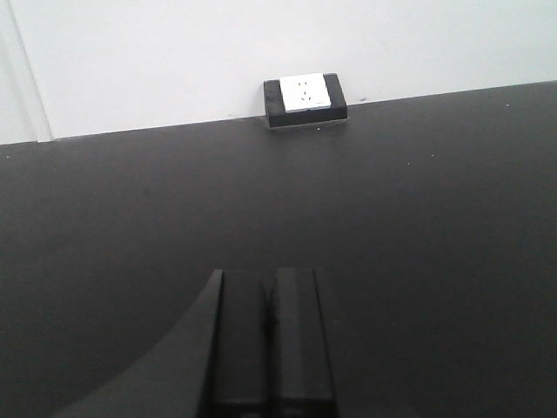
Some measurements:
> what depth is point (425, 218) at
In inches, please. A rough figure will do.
~18 inches
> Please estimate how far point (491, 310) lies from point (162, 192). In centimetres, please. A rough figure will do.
~41 centimetres
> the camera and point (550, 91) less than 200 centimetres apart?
Yes
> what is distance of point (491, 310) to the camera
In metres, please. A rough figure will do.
~0.33 metres
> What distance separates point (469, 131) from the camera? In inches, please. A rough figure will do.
~27 inches
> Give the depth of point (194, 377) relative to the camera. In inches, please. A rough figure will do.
~3 inches
